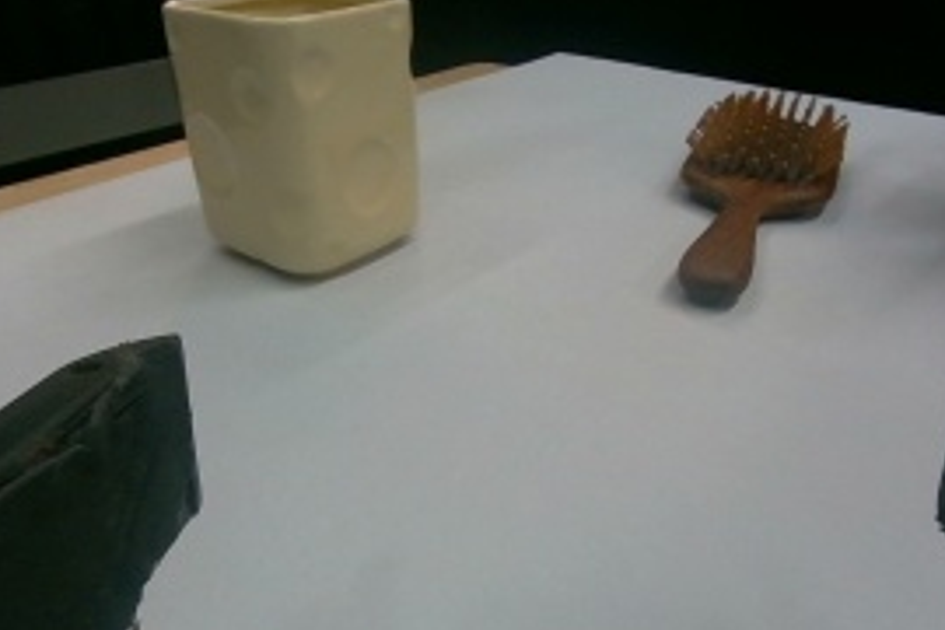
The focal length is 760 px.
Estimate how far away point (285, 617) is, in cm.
18.8
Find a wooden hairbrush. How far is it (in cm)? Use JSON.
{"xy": [761, 166], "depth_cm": 41.5}
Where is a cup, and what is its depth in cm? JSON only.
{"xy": [292, 50], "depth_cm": 28.2}
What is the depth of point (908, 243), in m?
0.381
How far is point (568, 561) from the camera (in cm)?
20.4
